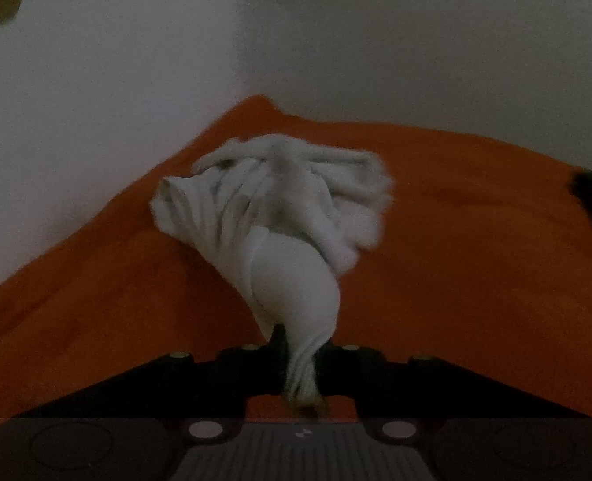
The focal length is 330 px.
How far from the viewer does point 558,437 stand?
4.2 centimetres

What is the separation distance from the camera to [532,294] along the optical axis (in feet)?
0.930

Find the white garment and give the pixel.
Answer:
[280, 223]

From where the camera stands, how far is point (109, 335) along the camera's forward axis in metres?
0.241

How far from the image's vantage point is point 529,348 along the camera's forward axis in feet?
0.764

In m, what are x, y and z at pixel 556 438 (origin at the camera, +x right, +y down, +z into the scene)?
(0.053, 0.040, 0.042)

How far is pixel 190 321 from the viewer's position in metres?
0.256

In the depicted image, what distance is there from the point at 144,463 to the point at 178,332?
0.215 meters

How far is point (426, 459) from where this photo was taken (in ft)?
0.152

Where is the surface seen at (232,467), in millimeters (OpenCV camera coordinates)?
(-11, 39, 47)

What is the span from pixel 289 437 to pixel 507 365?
10.07 inches

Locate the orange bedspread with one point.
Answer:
[460, 267]

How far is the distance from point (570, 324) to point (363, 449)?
338 mm

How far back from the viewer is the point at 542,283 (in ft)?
0.973

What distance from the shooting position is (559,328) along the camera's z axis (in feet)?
0.804

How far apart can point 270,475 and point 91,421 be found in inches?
1.63
